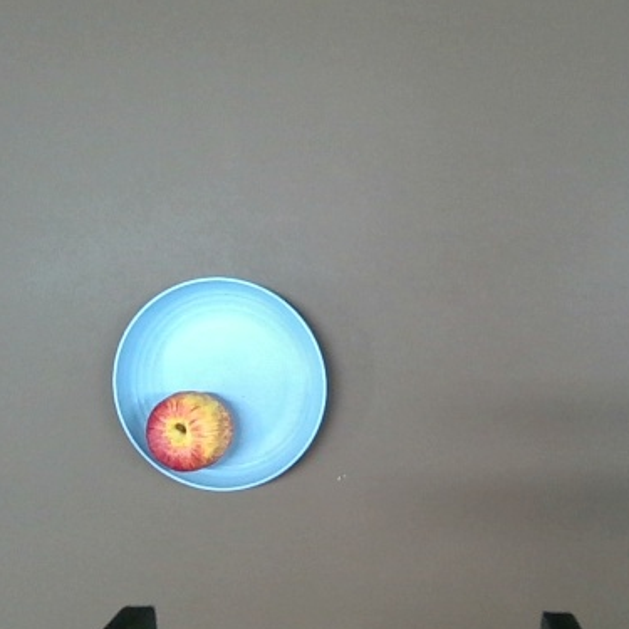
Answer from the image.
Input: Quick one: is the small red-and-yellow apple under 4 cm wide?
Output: No.
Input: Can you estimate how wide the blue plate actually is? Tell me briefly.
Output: 20.0 cm
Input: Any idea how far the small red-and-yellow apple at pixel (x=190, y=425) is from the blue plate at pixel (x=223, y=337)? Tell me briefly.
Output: roughly 9.4 cm
